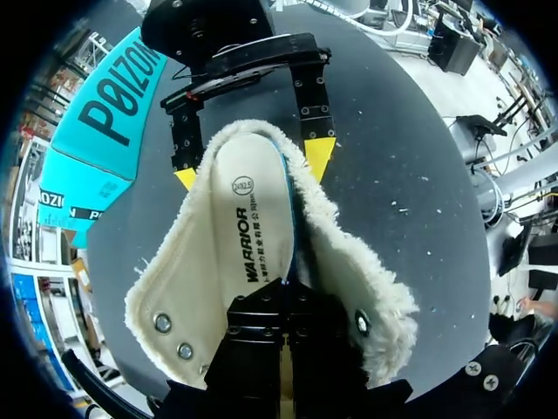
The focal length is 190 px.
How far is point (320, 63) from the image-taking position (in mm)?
87

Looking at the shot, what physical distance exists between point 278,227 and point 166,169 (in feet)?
0.559

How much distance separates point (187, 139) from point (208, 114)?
0.307 ft

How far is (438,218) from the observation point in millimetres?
114

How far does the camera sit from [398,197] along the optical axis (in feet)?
0.410

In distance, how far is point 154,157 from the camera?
0.194 meters

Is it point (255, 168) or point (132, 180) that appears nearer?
point (255, 168)

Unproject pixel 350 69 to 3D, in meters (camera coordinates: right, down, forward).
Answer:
(0.077, -0.167, 0.153)

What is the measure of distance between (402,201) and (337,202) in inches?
2.12

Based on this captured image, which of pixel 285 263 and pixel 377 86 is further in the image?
pixel 377 86

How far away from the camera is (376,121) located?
0.138 m

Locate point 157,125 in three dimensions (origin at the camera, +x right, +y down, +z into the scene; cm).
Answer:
(-19.4, -13.7, 20.9)

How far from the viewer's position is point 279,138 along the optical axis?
104 mm

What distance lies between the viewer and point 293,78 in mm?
98

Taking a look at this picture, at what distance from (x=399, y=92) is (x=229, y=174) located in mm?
192

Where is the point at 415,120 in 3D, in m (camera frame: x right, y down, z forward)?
(0.129, -0.092, 0.129)

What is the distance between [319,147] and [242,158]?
45 mm

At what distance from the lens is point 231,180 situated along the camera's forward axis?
0.102 metres

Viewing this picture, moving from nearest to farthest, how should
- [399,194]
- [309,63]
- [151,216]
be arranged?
1. [309,63]
2. [399,194]
3. [151,216]

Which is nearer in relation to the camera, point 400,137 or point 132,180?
point 400,137

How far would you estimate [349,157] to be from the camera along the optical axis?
13.8cm

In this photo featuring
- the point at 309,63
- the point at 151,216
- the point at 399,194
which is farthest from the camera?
the point at 151,216

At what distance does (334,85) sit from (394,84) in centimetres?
7.3
